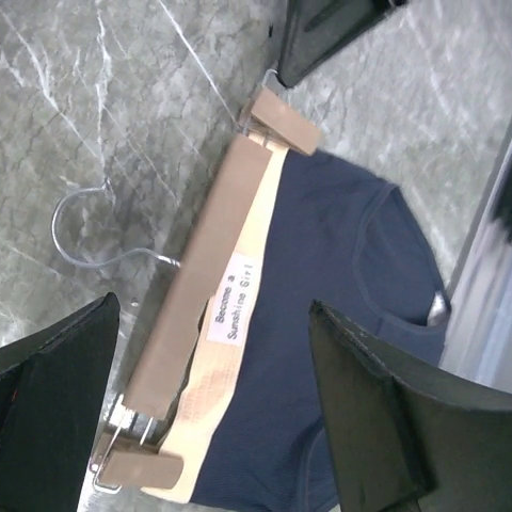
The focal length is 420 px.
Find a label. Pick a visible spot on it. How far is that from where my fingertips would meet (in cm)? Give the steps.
Where the fingertips would meet: at (213, 308), depth ≈ 14.9 cm
Label: at (233, 308), depth ≈ 29.2 cm
Ahead = object depth - fingertip depth = 29.2 - 14.9 = 14.3 cm
Right of the fingertips ≈ 0.8 cm
Down from the fingertips ≈ 1.7 cm
Total distance = sqrt(ahead^2 + right^2 + down^2) = sqrt(14.3^2 + 0.8^2 + 1.7^2) = 14.4 cm
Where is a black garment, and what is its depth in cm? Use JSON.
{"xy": [349, 248], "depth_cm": 34.5}
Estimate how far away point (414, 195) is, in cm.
38.9
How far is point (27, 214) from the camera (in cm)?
25.3
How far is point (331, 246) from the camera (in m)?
0.34
